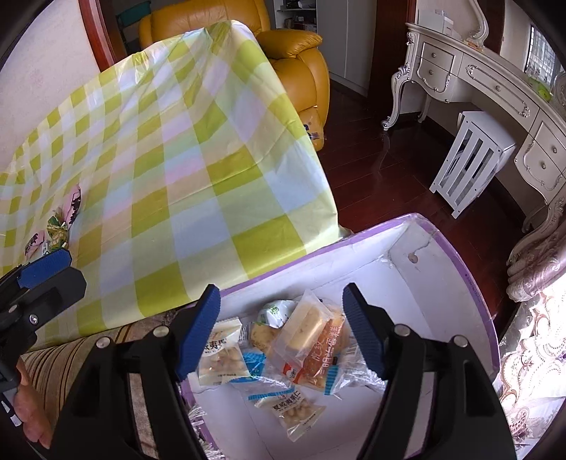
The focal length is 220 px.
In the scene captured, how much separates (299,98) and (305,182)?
830mm

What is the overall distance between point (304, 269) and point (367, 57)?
183.9cm

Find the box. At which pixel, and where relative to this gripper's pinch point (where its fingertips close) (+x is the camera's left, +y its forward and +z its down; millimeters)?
(460, 276), offset (-210, 61, 15)

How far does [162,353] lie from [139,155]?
34.9cm

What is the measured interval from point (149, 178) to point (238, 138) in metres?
0.138

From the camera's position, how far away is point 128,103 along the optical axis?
36.5 centimetres

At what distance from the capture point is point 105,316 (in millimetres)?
162

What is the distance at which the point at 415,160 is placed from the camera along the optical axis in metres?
1.111

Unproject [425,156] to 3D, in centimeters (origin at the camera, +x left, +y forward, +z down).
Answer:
(-93.1, 112.8, -49.6)

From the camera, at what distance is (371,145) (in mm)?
1193

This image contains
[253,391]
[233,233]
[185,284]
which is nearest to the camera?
[185,284]

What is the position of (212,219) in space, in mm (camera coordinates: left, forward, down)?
(71, 212, -14)

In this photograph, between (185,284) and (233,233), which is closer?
(185,284)

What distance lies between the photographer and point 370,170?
3.547ft

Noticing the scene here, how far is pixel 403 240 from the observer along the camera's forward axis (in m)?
0.271

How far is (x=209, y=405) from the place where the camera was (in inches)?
7.97

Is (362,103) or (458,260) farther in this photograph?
(362,103)

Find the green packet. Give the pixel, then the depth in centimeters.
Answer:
(274, 311), 24.1 centimeters

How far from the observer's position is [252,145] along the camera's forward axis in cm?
24.4
